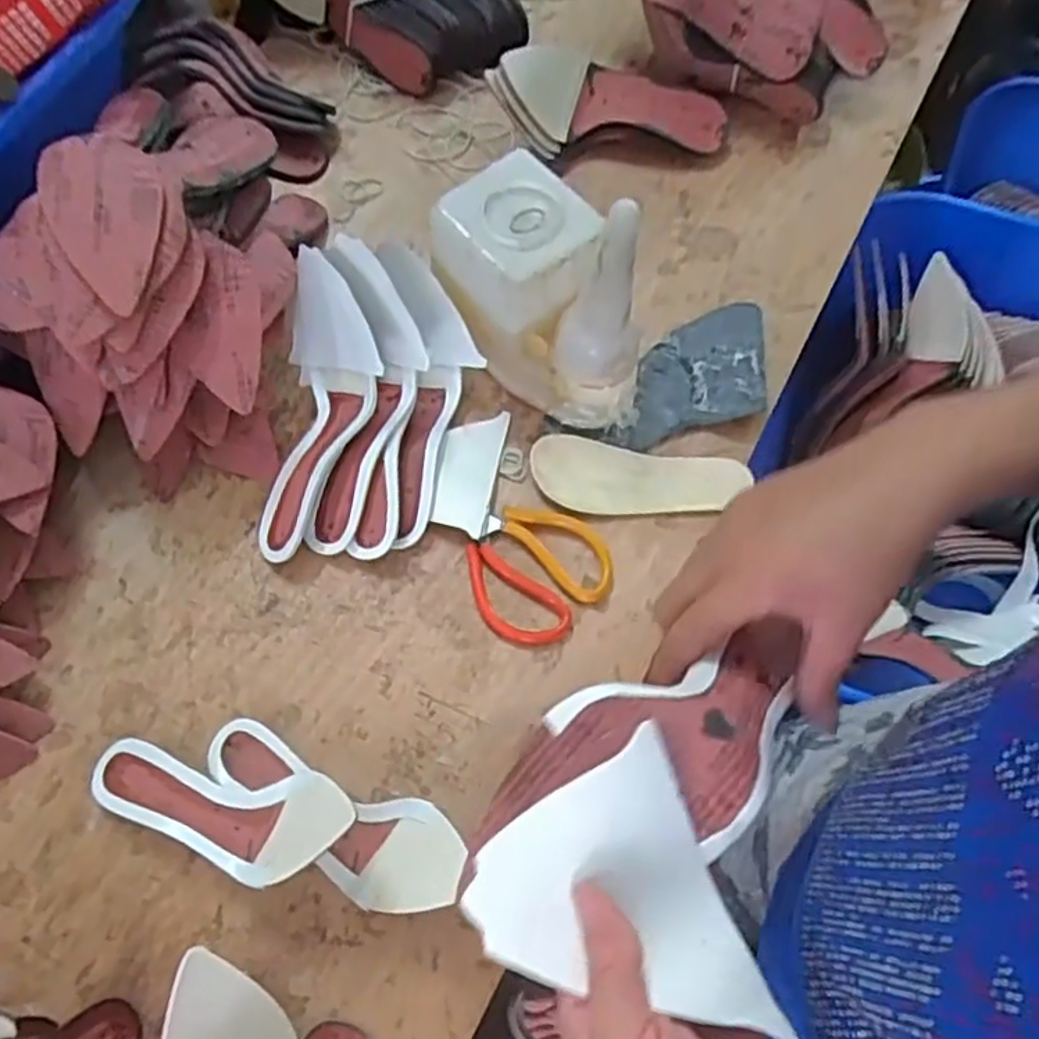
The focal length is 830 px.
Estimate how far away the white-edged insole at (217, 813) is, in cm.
58.8
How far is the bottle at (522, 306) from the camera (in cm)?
67.8
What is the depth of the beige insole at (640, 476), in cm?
69.7
